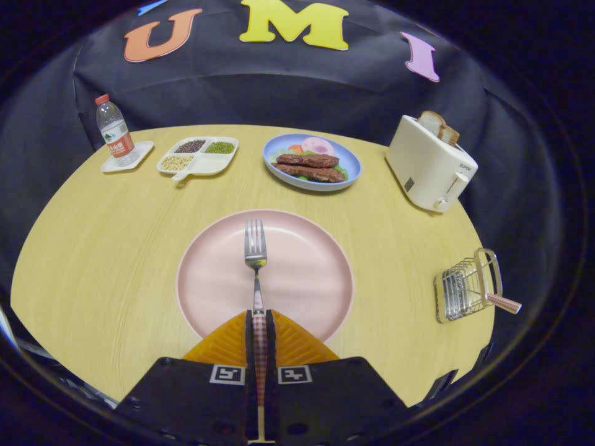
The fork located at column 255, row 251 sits 0.186 m from the camera.
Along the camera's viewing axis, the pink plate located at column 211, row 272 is 0.220 m out.
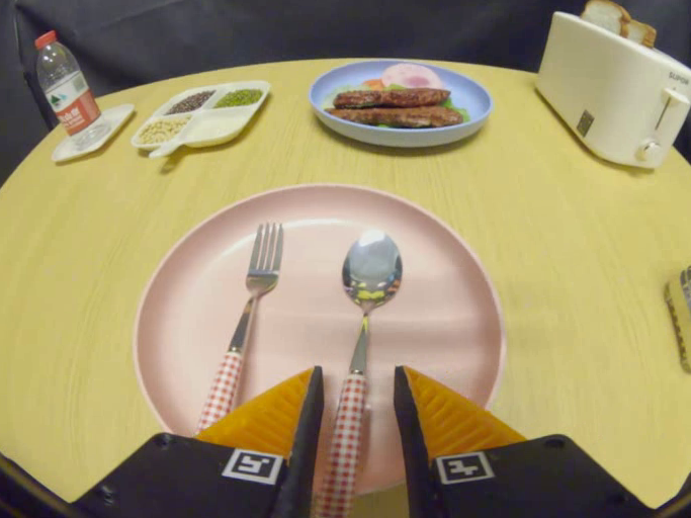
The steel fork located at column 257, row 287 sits 0.199 m from the camera.
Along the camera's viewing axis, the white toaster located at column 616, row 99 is 0.206 m out.
